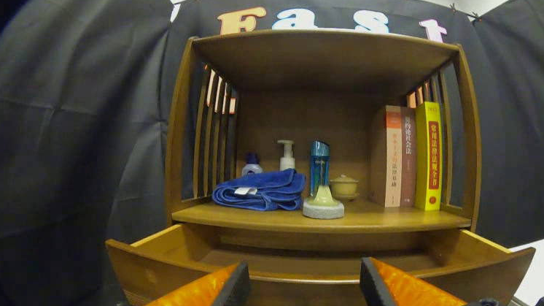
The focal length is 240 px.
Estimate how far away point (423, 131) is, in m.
0.52
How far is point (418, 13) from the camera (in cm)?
116.3
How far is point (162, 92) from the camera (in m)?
1.06
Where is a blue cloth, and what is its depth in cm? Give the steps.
Location: (281, 184)
Edge pixels: (213, 191), (303, 189)
Apparent span = √((303 − 213)² + (191 − 189)²) = 90 px
True span ≈ 20.1 cm
Distance from the camera = focal length × true span ÷ apparent span = 240 × 20.1 ÷ 90 = 53.6 cm
